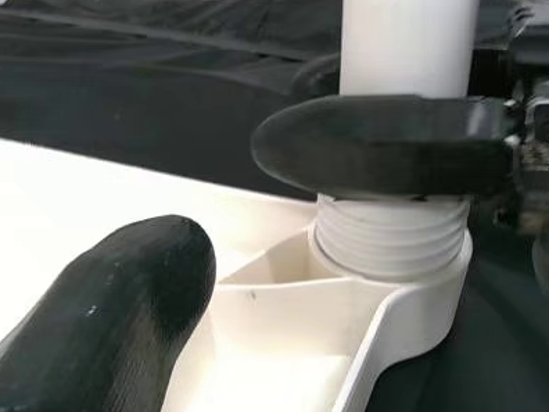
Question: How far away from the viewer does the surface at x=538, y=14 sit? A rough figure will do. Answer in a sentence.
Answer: The z-distance from the camera to the surface at x=538, y=14 is 5in.

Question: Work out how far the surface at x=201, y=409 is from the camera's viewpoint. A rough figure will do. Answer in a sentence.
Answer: The z-distance from the camera to the surface at x=201, y=409 is 7in.

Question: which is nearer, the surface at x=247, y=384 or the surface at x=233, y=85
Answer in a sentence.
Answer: The nearer to the camera, of the surface at x=247, y=384 and the surface at x=233, y=85, is the surface at x=247, y=384.

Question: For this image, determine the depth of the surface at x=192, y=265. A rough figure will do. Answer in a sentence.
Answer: Along the camera's viewing axis, the surface at x=192, y=265 is 4in out.

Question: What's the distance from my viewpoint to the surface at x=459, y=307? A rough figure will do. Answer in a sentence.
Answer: From the viewpoint of this photo, the surface at x=459, y=307 is 8in away.

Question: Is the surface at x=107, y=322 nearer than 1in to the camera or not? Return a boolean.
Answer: False

